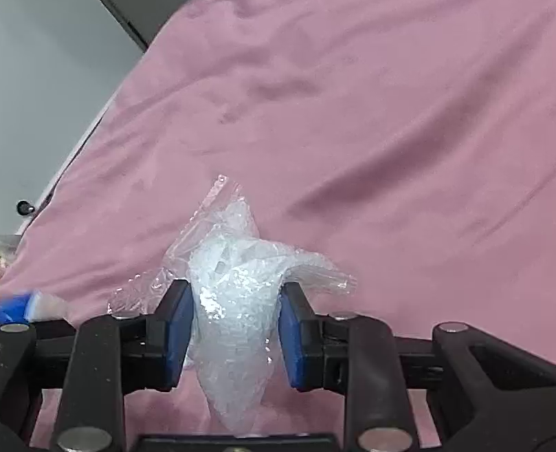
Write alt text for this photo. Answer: A black robotic gripper is positioned around a crumpled, translucent plastic item above pink fabric.
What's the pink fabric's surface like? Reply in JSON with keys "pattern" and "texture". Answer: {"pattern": "plain", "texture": "softly wrinkled"}
How much farther from the viewer is the bedspread at x=497, y=129 than the surface at x=442, y=386 (metres)? Answer: The bedspread at x=497, y=129 is 0.15 m farther back.
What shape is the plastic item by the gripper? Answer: Irregular and crumpled, with flared ends
